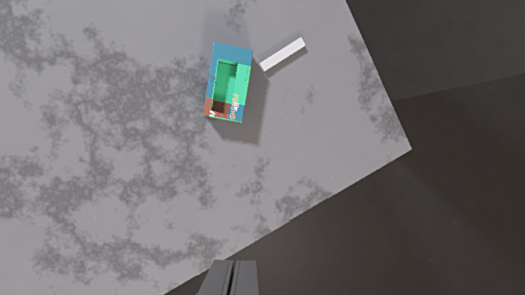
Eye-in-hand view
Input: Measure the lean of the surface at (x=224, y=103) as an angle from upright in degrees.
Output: 90
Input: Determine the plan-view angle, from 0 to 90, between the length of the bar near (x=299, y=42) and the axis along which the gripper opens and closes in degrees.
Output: 34
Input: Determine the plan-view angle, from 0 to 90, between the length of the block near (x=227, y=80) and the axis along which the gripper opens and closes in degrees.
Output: 81
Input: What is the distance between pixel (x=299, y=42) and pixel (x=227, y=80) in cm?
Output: 11
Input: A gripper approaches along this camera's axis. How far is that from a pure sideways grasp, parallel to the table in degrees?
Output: 83
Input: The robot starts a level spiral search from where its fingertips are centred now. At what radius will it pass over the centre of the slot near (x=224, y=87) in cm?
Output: 11
